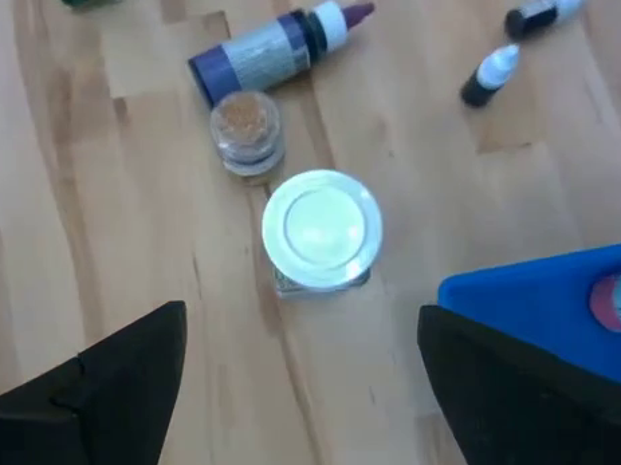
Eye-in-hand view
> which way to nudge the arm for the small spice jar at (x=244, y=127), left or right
Should be left.
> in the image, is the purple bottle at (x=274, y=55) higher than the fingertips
Yes.
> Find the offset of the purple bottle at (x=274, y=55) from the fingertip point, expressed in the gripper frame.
Approximately 0.5 cm to the left, 7.3 cm up and 18.0 cm forward.
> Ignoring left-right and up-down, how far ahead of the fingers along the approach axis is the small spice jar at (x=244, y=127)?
It's 13.0 cm.
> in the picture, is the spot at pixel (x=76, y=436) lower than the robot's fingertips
Yes.
